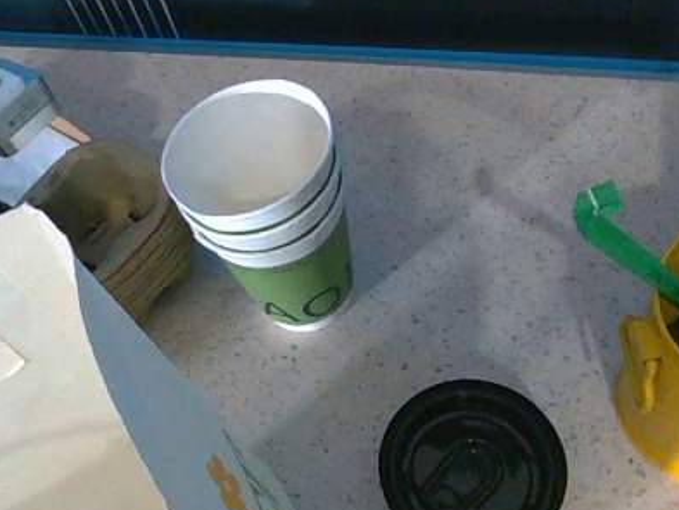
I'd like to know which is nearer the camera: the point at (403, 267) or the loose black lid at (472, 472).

loose black lid at (472, 472)

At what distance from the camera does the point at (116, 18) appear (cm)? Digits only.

65.5

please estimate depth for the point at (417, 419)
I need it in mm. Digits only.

351

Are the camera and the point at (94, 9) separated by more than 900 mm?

No.

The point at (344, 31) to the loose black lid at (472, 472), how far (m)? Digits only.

0.391

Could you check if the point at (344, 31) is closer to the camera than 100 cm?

Yes.

